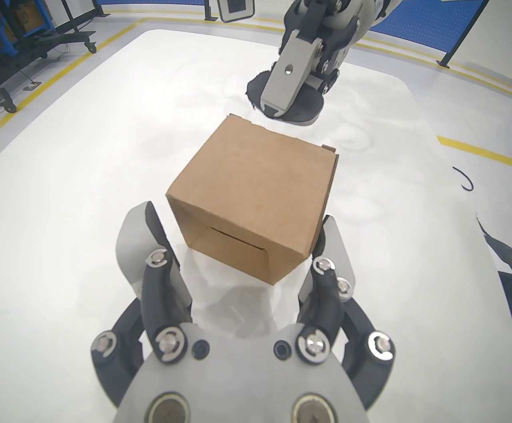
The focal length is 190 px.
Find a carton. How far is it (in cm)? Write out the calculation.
Position in the image: (257, 184)
Endpoints: (186, 166), (320, 225)
Span in pixels = √((320 − 186)² + (225 − 166)²) = 146 px
Physical span ≈ 8.0 cm
Depth = focal length × physical span ÷ span in pixels = 190 × 8.0 ÷ 146 = 10.4 cm
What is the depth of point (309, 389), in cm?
4.9
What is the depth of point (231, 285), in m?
0.152
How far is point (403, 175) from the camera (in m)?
0.238
